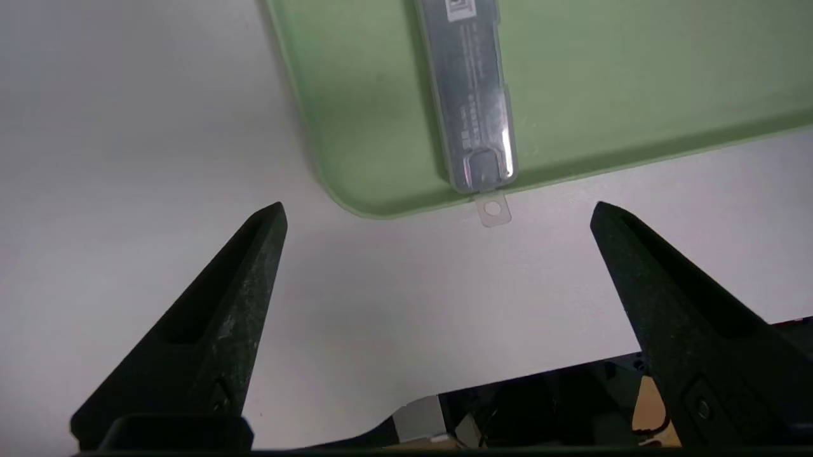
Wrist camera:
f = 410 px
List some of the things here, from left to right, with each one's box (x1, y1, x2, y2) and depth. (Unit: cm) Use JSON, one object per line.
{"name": "green tray", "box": [269, 0, 813, 218], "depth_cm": 21.4}
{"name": "clear plastic case", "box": [416, 0, 518, 194], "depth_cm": 18.8}

